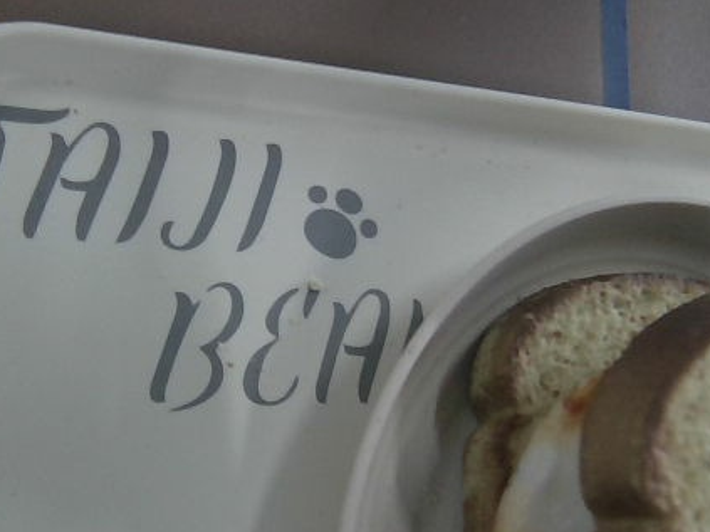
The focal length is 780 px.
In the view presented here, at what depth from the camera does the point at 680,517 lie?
144 millimetres

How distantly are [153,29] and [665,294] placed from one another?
0.148 metres

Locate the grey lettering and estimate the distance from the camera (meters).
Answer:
[145, 198], 0.186 meters

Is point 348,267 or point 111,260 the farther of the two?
point 348,267

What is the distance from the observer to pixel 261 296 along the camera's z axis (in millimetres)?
194

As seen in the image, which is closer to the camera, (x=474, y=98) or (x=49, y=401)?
(x=49, y=401)

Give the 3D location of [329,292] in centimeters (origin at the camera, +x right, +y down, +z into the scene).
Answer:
(-0.7, 0.7, 20.1)

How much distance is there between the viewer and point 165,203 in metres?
0.188

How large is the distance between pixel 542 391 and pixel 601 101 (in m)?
0.106

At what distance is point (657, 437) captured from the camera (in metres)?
0.142

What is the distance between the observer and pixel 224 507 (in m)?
0.181

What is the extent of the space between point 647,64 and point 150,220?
17.0 cm

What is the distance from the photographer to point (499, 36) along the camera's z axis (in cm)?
23.8

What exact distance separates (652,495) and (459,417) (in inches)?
2.56

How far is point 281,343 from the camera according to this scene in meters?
0.193

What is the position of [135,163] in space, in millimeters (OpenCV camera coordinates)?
(-53, -25, 187)

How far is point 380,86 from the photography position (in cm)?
21.0

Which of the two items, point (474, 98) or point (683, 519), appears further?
point (474, 98)
